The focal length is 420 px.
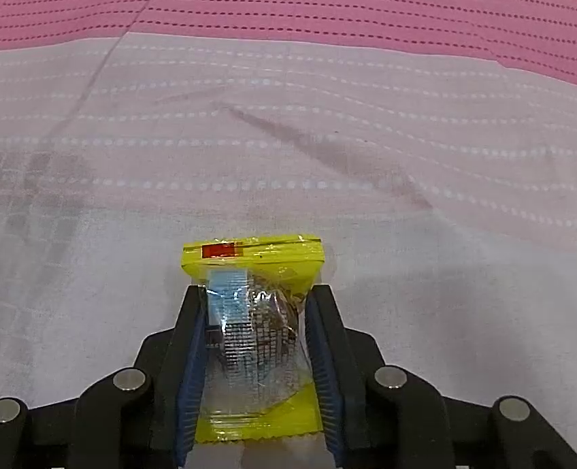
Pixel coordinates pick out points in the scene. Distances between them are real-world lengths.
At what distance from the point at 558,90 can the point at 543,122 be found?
0.146 feet

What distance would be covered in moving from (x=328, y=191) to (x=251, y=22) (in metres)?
0.13

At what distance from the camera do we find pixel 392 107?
184 mm

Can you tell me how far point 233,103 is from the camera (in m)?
0.18

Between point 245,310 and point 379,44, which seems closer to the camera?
point 245,310

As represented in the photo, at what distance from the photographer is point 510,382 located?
116 millimetres

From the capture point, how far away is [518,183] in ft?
0.53

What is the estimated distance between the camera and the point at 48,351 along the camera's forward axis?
0.11 meters

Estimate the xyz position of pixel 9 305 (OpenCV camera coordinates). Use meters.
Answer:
(-0.095, 0.027, 0.120)

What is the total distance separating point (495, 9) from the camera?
25.0cm

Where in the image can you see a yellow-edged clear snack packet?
[254,337]

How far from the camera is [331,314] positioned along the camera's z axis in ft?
0.33

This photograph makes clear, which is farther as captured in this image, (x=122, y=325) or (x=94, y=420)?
(x=122, y=325)

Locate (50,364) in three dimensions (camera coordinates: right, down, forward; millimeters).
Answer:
(-73, 42, 112)

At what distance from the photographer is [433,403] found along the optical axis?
0.07 meters

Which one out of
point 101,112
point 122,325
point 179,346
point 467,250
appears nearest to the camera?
point 179,346

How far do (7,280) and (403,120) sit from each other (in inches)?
6.90

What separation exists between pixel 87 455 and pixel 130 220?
0.10 metres
